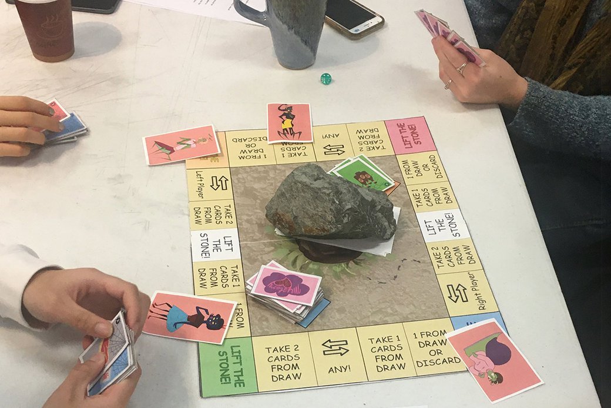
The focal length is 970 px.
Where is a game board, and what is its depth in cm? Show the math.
Position in the image: (357, 288)
Edges: (191, 244), (489, 288)
Size in pixels = √((489 - 191)² + (288 - 244)²) = 301 px
Physical size ≈ 30.5 cm
Distance = focal length × physical size / size in pixels = 970 × 30.5 / 301 = 98.3 cm
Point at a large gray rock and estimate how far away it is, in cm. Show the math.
Position in the image: (329, 207)
Edges: (271, 199), (393, 218)
Size in pixels = √((393 - 271)² + (218 - 199)²) = 123 px
Physical size ≈ 12.5 cm
Distance = focal length × physical size / size in pixels = 970 × 12.5 / 123 = 98.6 cm
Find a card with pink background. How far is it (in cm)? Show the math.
Position in the image: (493, 360)
Edges: (460, 328), (526, 390)
Size in pixels = √((526 - 460)² + (390 - 328)²) = 91 px
Physical size ≈ 8.5 cm
Distance = focal length × physical size / size in pixels = 970 × 8.5 / 91 = 90.6 cm
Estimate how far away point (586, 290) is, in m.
1.23
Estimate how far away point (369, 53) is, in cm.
125.0
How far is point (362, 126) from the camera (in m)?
1.14
